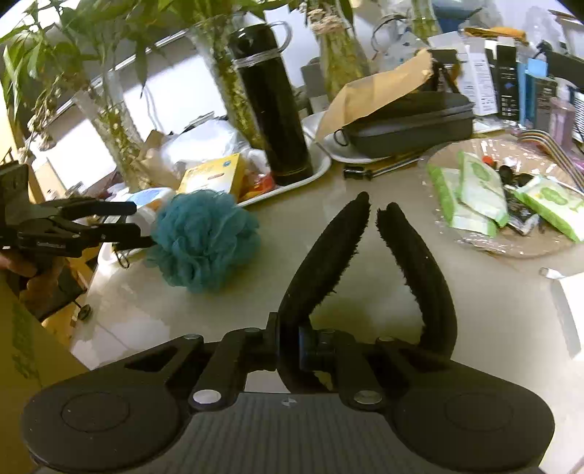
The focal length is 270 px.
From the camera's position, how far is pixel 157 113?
0.864 metres

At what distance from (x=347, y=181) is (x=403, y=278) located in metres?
0.186

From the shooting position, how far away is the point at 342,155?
1.264ft

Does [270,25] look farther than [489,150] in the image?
No

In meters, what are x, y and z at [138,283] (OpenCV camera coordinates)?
(-0.205, 0.041, 0.336)

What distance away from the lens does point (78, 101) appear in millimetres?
344

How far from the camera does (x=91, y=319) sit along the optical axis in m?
0.316

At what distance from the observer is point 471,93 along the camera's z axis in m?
0.377

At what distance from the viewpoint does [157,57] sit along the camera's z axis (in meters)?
0.723

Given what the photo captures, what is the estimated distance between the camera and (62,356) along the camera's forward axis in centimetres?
19.1

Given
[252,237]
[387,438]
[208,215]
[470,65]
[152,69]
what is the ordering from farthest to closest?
[152,69] → [470,65] → [252,237] → [208,215] → [387,438]

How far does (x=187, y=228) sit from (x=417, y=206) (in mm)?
253

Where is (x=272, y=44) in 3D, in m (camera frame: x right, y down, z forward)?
(-0.019, -0.258, 0.264)

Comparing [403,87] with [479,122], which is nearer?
[403,87]

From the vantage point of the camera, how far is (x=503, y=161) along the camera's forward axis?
11.00 inches

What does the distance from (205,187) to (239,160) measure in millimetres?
70

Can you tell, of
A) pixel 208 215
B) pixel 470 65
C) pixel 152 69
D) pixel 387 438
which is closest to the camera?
pixel 387 438

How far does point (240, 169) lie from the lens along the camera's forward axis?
41.1 centimetres

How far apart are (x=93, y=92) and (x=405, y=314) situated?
1.936 feet

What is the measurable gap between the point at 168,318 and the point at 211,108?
88.1cm

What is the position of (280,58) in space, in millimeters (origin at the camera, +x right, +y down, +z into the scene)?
(-10, -247, 283)

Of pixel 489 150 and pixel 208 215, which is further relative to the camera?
pixel 489 150

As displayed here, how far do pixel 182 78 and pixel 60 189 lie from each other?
0.700m
